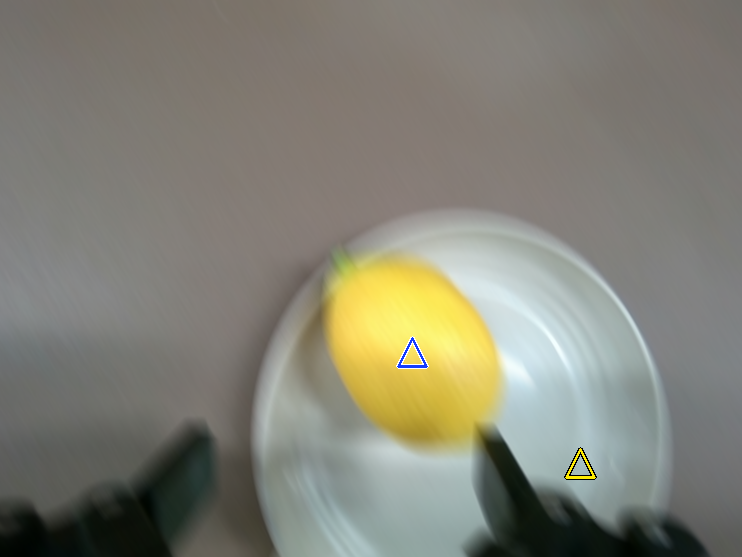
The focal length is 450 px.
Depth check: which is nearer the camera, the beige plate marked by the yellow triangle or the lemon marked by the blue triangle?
the lemon
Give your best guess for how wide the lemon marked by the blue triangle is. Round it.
about 6 cm
